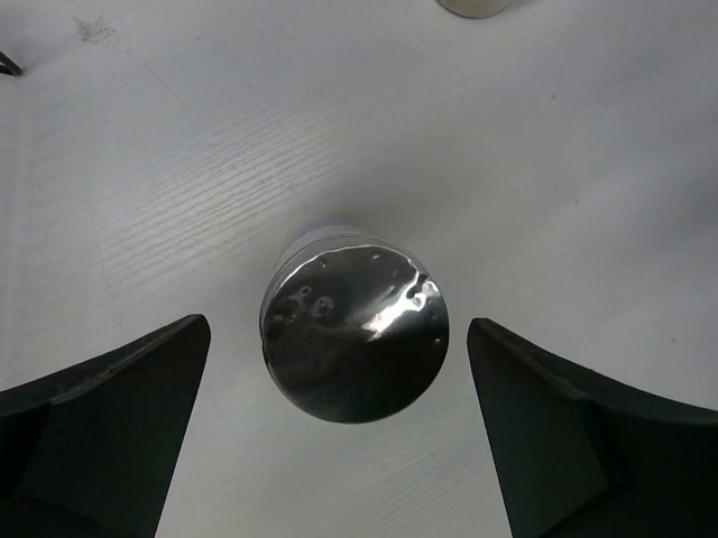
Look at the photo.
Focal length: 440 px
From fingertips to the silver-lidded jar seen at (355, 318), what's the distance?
Around 1.8 centimetres.
